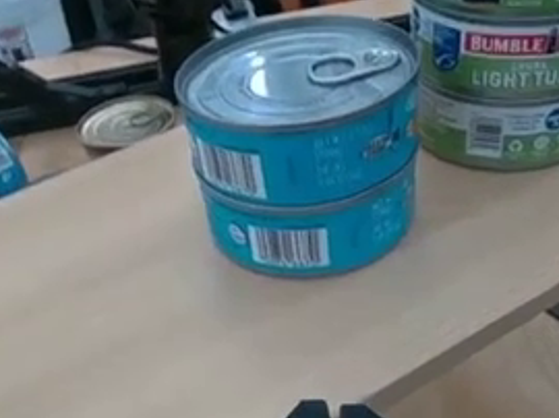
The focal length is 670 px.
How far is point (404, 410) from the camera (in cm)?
37.9
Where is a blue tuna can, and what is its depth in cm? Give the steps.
Pixel: (295, 90)
Endpoints: (185, 111), (415, 111)
Span in the image = 415 − 185 = 230 px
Real span ≈ 7.6 cm
Distance = focal length × real span / span in the image = 670 × 7.6 / 230 = 22.1 cm
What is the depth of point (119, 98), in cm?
60.6
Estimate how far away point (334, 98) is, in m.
0.218
